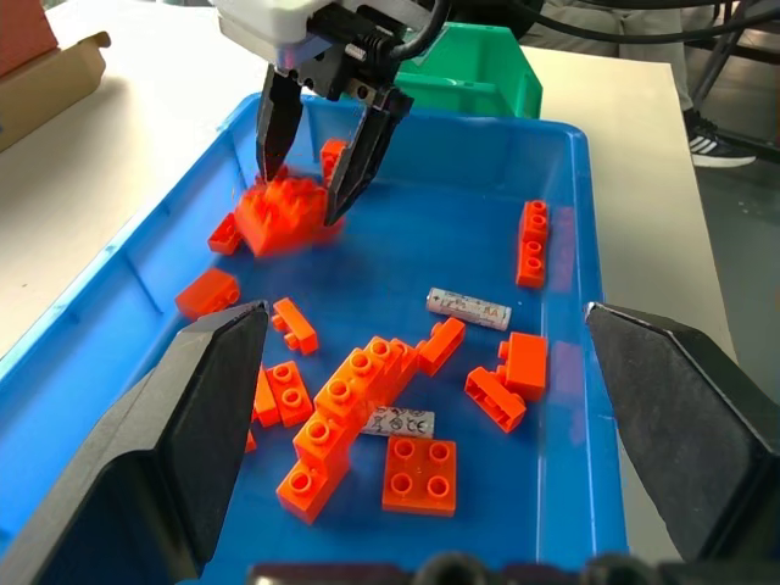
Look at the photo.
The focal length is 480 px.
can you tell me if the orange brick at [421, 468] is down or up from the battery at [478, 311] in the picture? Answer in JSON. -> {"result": "down"}
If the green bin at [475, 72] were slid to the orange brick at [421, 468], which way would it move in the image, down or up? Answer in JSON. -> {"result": "down"}
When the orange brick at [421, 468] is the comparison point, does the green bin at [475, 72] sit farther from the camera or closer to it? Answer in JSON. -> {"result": "farther"}
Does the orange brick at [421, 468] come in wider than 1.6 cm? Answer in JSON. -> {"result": true}
